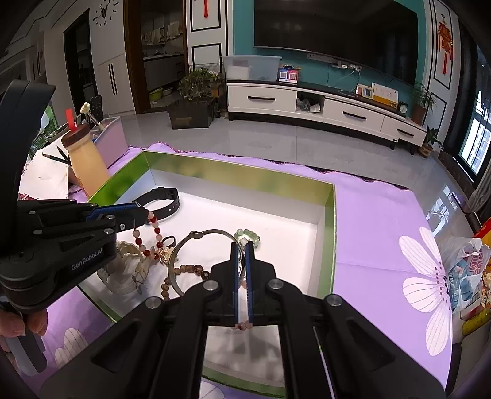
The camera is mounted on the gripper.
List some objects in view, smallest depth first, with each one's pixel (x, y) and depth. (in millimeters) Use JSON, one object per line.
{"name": "brown wooden bead bracelet", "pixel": [198, 269], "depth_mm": 196}
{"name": "black wristband", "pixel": [160, 193], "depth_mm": 276}
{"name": "pink storage box", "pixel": [111, 144], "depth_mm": 360}
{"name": "clear plastic storage bin", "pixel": [257, 67], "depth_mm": 1303}
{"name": "white TV cabinet", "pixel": [339, 108], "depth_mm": 1331}

